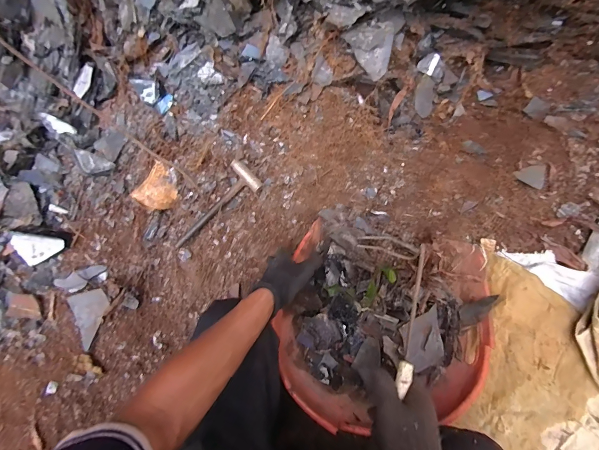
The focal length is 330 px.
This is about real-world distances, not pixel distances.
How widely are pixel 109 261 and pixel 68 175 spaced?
0.221 meters

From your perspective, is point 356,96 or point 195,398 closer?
point 195,398

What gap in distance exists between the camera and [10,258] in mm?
718

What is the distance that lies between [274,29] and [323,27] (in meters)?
0.106

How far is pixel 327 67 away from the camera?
656 mm

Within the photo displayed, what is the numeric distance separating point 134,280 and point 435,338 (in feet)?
2.129

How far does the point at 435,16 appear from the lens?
0.674 metres

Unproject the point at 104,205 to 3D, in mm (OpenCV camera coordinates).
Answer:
(-453, -46, 753)

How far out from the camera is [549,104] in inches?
26.52

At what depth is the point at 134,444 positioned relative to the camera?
304 millimetres

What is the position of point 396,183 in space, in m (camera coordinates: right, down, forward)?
(0.226, -0.097, 0.754)

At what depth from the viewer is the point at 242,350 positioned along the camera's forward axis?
0.453 metres

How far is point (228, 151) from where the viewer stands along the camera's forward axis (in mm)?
700

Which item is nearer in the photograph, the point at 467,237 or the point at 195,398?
the point at 195,398

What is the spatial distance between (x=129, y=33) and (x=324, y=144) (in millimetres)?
489

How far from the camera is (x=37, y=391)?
684 millimetres

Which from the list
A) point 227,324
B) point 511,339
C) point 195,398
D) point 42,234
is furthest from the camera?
point 42,234

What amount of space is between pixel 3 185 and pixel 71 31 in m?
0.363

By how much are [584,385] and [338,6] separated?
0.819 m

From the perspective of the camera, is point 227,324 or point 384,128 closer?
point 227,324

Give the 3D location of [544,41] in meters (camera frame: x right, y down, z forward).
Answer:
(0.517, -0.387, 0.685)

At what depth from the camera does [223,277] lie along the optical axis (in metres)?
0.710

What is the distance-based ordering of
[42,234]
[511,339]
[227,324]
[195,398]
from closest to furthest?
[195,398], [227,324], [511,339], [42,234]
